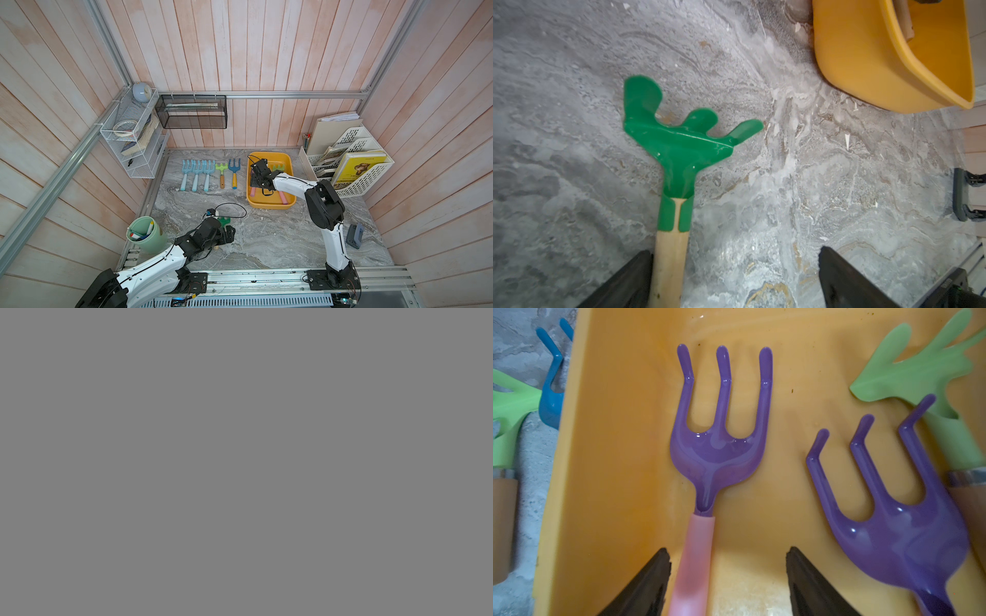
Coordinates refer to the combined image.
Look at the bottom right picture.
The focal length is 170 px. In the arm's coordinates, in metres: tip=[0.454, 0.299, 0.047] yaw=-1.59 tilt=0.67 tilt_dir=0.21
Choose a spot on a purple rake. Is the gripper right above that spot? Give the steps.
Purple rake: at (720, 447)
Going straight down, the gripper lands at: (737, 548)
Offset right in the picture ≈ -0.010 m
Offset up in the picture ≈ 0.062 m
Picture right, in the arm's axes = (cos(yaw), sin(yaw)) = (cos(-1.59), sin(-1.59)) = (-0.019, -1.000)
Picture up, in the arm's axes = (-sin(yaw), cos(yaw)) = (1.000, -0.019)
Move = offset right × picture right + offset up × picture up = -0.010 × (-0.019, -1.000) + 0.062 × (1.000, -0.019) = (0.062, 0.009) m
New position = tip + move = (0.454, 0.299) + (0.062, 0.009) = (0.516, 0.308) m
Distance to move = √(0.062² + 0.009²) = 0.063 m
Lined up (within 0.02 m)? 0.063 ≥ 0.02, so no
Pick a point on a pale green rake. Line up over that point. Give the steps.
Pale green rake: at (919, 374)
Going straight down, the gripper lands at: (737, 548)
Offset right in the picture ≈ 0.121 m
Offset up in the picture ≈ 0.105 m
Picture right, in the arm's axes = (cos(yaw), sin(yaw)) = (cos(-1.59), sin(-1.59)) = (-0.019, -1.000)
Picture up, in the arm's axes = (-sin(yaw), cos(yaw)) = (1.000, -0.019)
Move = offset right × picture right + offset up × picture up = 0.121 × (-0.019, -1.000) + 0.105 × (1.000, -0.019) = (0.103, -0.123) m
New position = tip + move = (0.454, 0.299) + (0.103, -0.123) = (0.557, 0.176) m
Distance to move = √(0.103² + (-0.123)²) = 0.160 m
Lined up before moving (within 0.02 m)? 0.160 ≥ 0.02, so no
